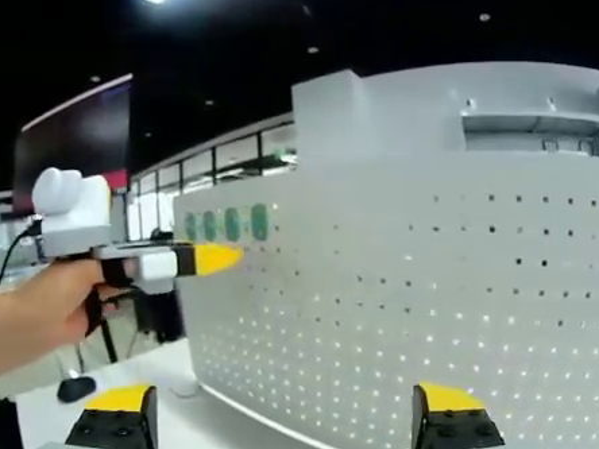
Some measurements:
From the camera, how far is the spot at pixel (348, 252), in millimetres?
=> roughly 282 mm
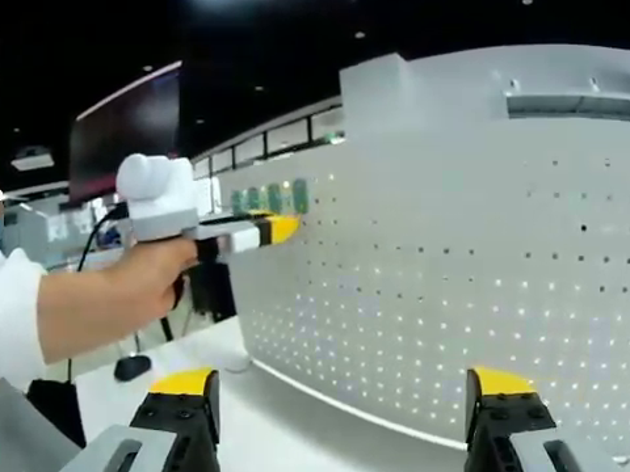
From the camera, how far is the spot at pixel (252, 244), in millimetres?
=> roughly 275 mm
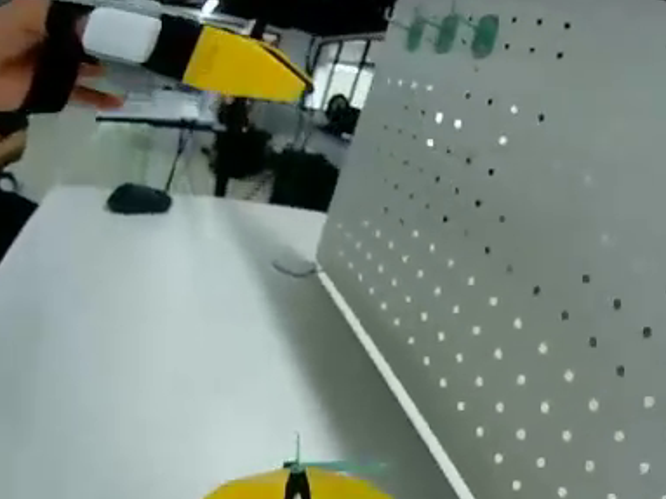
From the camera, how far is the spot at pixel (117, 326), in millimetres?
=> roughly 267 mm
